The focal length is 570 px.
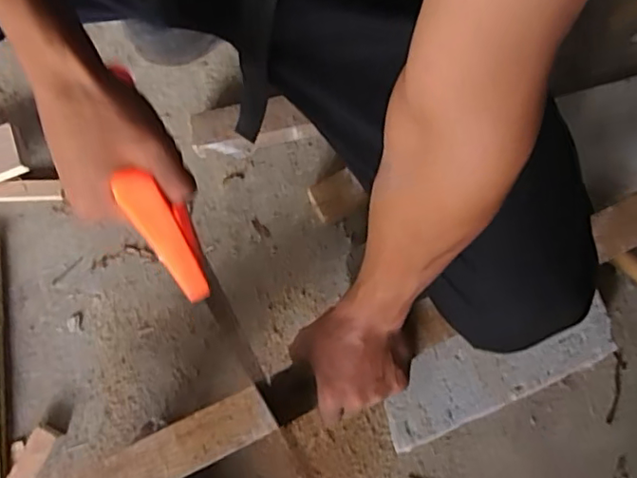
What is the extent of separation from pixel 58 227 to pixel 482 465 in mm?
545

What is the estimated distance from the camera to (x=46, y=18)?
0.311m

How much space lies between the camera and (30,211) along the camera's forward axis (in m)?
0.677

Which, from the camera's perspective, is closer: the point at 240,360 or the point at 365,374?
the point at 365,374

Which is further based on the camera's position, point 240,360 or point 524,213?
point 240,360

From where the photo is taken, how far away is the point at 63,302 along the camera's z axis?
0.663 m

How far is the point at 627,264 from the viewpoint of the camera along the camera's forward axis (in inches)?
23.54

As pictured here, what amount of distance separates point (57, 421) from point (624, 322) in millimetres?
633

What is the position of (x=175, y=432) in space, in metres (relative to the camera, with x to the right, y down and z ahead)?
(-0.127, 0.172, 0.520)

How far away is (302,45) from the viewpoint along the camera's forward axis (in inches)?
16.42

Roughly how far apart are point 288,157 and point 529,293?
351 mm

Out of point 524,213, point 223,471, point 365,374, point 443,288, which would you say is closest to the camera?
point 524,213

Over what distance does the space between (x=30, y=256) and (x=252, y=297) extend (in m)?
0.260

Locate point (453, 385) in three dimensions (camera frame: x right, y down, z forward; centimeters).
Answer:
(13.3, 14.4, 55.6)

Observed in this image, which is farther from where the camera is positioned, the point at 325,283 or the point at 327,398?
the point at 325,283

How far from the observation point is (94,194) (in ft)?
1.081

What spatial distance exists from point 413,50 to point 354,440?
47.4 cm

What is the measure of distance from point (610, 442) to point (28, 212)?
0.704 meters

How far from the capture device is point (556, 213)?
1.316 feet

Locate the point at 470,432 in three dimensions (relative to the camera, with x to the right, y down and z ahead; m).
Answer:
(0.166, 0.211, 0.617)

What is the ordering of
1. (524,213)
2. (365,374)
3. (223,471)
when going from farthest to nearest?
(223,471), (365,374), (524,213)

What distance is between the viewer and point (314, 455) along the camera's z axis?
0.617 metres

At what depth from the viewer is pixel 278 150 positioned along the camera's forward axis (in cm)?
67.6
